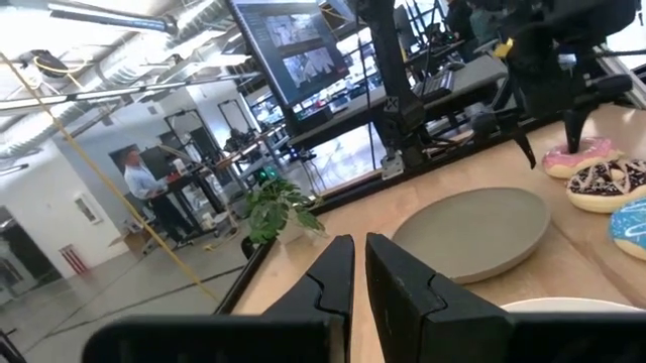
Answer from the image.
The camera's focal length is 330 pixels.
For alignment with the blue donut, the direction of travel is right.
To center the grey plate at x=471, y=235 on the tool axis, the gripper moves 178 millimetres right and 150 millimetres down.
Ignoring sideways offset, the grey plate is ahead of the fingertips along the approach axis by 278 millimetres.
